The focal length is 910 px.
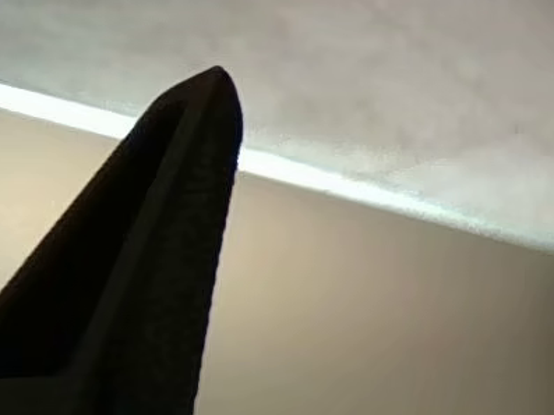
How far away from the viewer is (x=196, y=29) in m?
0.679

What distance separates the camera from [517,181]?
32.05 inches

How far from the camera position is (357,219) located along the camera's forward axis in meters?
0.896

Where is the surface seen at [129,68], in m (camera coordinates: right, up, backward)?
(-0.109, 0.108, -0.740)

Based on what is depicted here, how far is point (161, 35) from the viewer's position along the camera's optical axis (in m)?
0.693

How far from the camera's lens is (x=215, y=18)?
0.665m

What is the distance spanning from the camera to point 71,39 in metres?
0.718

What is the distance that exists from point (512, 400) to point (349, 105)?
0.363 meters

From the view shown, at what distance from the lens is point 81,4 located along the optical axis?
0.678 m

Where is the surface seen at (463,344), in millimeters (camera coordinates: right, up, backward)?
(187, -138, -915)

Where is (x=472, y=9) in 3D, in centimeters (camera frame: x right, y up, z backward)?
(13.2, 13.7, -61.1)

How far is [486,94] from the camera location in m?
0.699

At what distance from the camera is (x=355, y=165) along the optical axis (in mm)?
826
